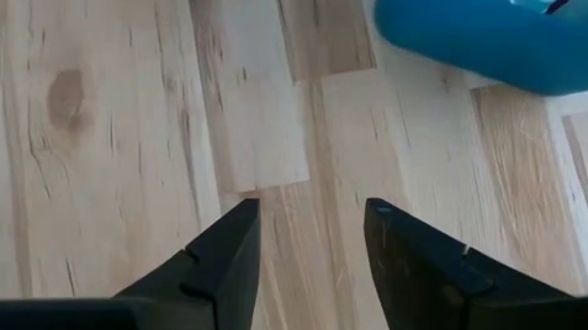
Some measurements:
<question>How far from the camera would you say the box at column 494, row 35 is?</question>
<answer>0.163m</answer>
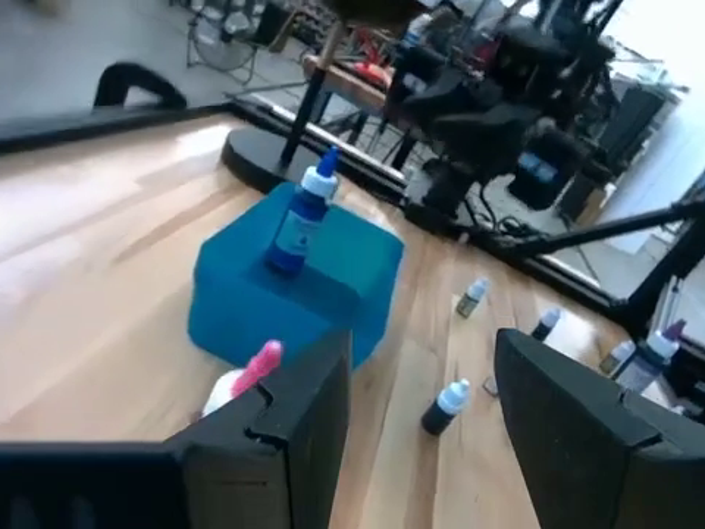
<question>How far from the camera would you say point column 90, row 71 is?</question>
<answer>3.105m</answer>
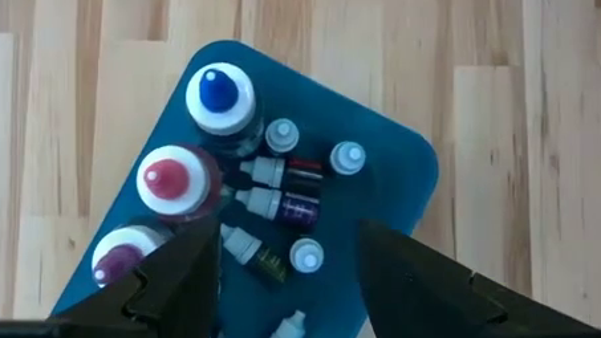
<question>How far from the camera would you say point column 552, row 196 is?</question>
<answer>0.273m</answer>
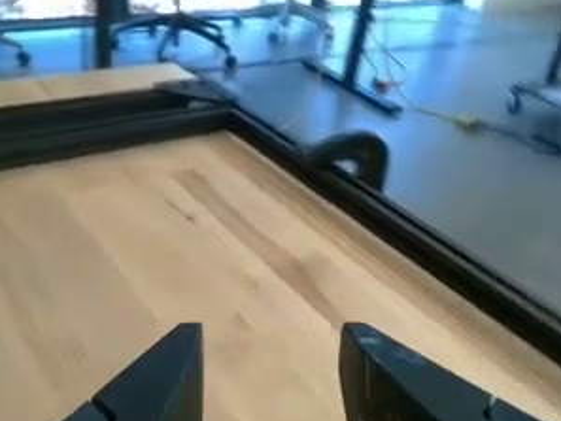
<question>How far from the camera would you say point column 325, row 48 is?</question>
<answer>3.645m</answer>
